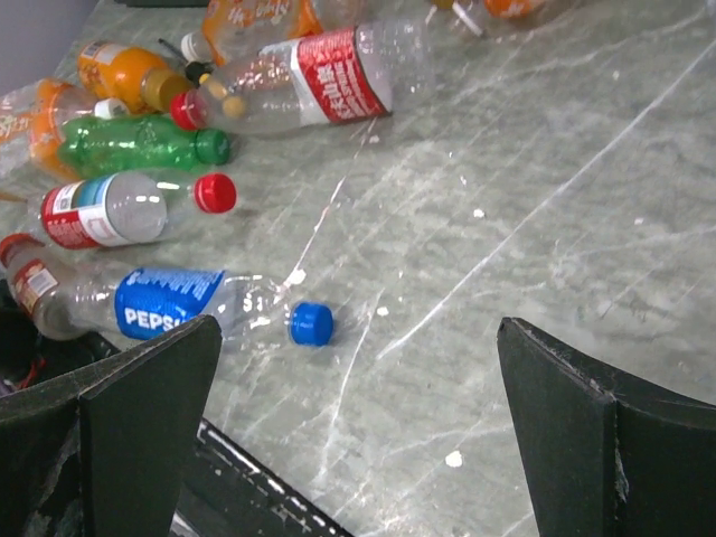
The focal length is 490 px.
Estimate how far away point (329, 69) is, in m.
0.35
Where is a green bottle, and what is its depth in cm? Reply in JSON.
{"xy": [109, 145], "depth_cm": 43.3}
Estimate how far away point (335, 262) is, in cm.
36.8
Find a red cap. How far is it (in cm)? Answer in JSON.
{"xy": [215, 190], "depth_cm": 38.0}
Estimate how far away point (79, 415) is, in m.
0.08
